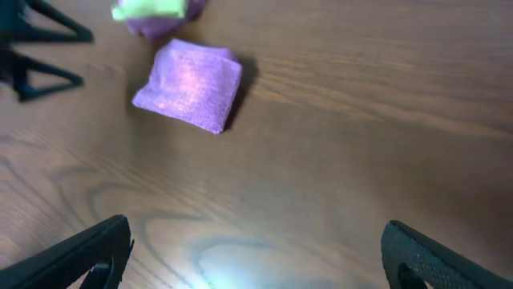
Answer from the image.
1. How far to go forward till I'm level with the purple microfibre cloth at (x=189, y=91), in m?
~0.282 m
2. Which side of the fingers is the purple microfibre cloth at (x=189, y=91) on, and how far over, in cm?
Left by 9.1 cm
